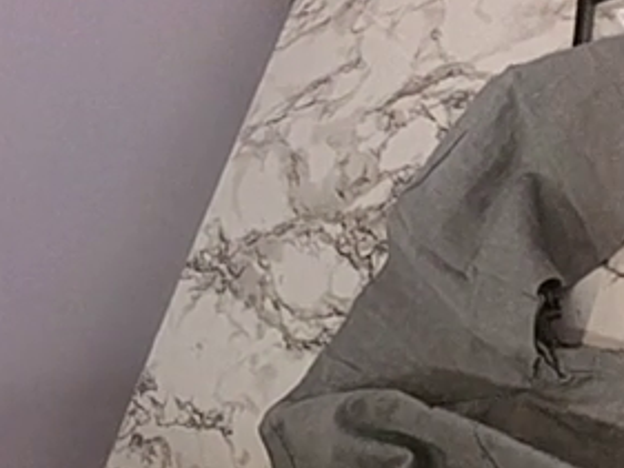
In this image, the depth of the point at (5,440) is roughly 69.3 centimeters.
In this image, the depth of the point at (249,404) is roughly 54.1 centimeters.
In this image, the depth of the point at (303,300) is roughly 54.3 centimeters.
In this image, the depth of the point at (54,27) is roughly 72.3 centimeters.
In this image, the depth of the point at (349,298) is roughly 50.4 centimeters.
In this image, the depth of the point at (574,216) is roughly 36.6 centimeters.
